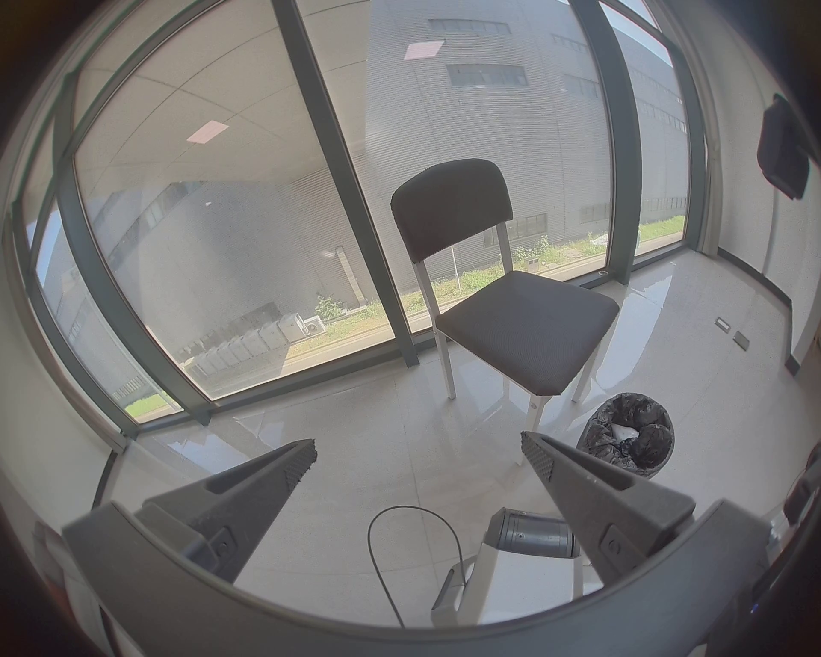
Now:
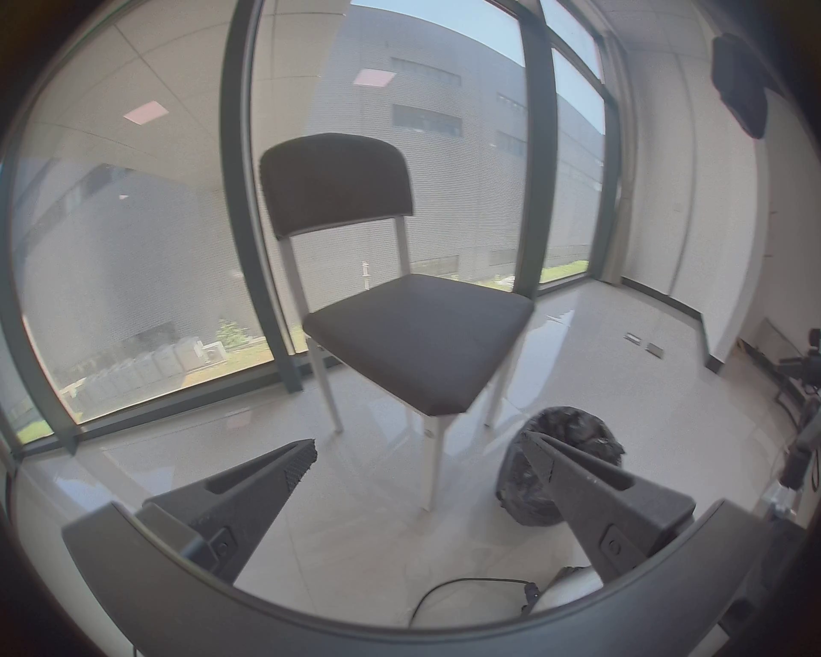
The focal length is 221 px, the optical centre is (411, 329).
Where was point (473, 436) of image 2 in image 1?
[561, 409]
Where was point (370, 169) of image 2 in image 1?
[475, 189]
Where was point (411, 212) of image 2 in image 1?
[511, 217]
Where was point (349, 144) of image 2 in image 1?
[456, 171]
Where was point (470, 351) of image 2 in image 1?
[564, 351]
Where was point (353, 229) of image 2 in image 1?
hidden
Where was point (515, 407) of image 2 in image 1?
[600, 388]
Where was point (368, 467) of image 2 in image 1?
[475, 428]
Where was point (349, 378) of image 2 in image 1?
[456, 354]
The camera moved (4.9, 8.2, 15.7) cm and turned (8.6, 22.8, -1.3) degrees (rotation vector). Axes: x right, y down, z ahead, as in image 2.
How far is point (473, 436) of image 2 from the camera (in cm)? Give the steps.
Same point in image 1: (561, 409)
Lens distortion: too large to triangulate
Depth by eye ~ 65.1 cm
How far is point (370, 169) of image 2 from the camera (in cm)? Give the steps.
Same point in image 1: (475, 189)
Lens distortion: too large to triangulate
Depth by eye ~ 43.9 cm
